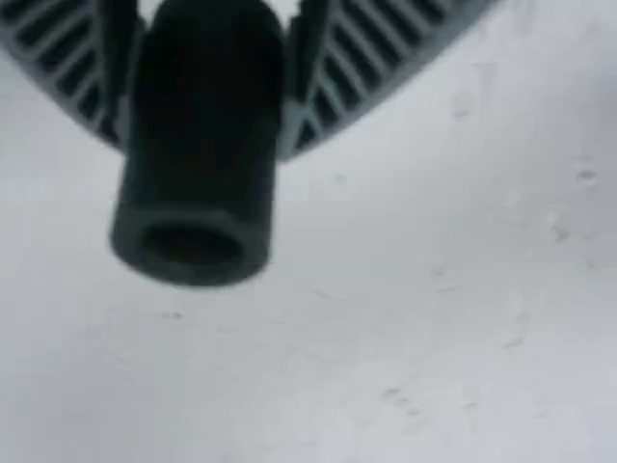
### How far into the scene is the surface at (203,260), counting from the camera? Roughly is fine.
About 6 centimetres

